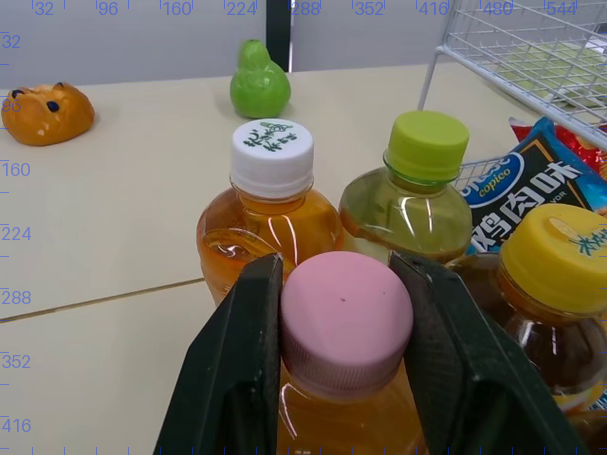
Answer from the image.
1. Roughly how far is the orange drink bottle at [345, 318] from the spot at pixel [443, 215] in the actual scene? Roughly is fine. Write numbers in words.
nine centimetres
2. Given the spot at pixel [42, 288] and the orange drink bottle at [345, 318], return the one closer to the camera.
the orange drink bottle at [345, 318]
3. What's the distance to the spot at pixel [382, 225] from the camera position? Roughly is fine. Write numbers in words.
sixteen centimetres
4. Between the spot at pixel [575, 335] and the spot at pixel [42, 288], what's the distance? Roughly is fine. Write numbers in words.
thirty-one centimetres
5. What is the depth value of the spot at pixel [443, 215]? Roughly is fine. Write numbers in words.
fifteen centimetres
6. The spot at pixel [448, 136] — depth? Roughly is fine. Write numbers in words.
fourteen centimetres
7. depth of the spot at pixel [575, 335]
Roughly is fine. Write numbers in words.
eleven centimetres
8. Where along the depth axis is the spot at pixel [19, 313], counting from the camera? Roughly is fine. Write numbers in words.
twenty-five centimetres
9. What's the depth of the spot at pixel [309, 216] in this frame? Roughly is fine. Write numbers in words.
fifteen centimetres
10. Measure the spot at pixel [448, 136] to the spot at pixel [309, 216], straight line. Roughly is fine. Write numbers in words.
six centimetres
